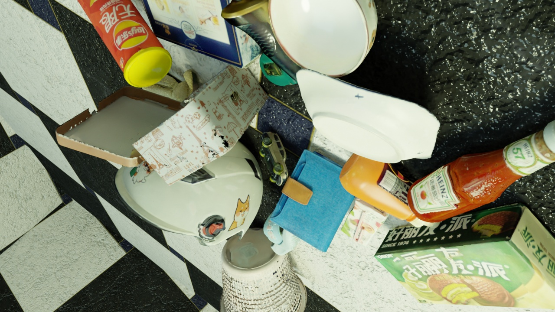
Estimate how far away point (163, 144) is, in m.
0.52
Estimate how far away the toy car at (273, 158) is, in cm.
65.5
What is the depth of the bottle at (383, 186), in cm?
54.2
